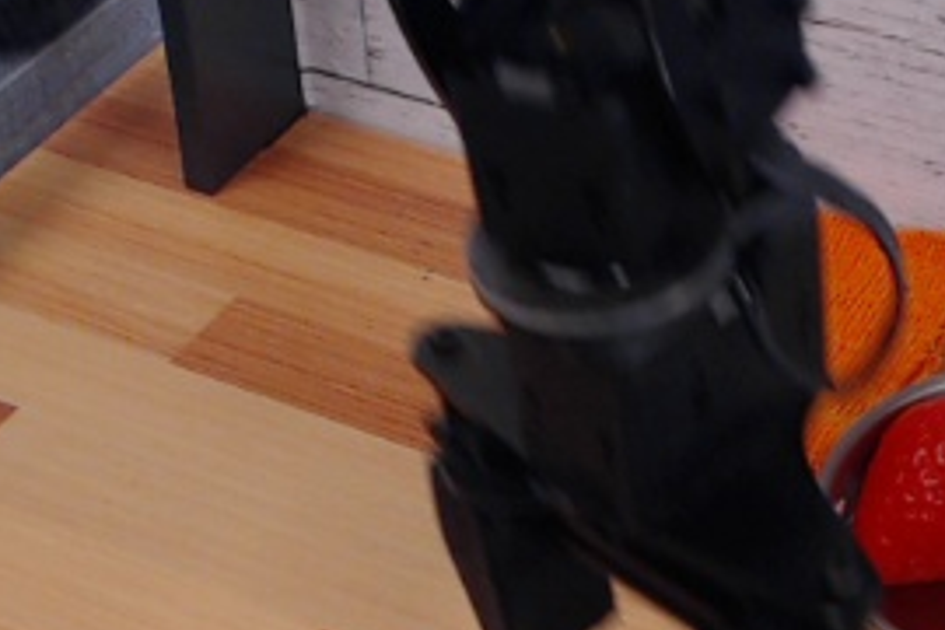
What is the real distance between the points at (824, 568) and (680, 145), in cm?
6.9
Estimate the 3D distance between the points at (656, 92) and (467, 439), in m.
0.102
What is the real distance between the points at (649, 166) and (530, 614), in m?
0.123
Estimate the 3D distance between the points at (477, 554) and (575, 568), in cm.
2.6
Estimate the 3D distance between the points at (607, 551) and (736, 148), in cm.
8.8
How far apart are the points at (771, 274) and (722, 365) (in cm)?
1.6
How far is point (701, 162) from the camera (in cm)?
29.3
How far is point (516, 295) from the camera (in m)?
0.308
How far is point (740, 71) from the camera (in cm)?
29.3
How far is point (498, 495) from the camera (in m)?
0.373
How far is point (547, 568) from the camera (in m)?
0.393
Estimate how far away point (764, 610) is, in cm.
33.5
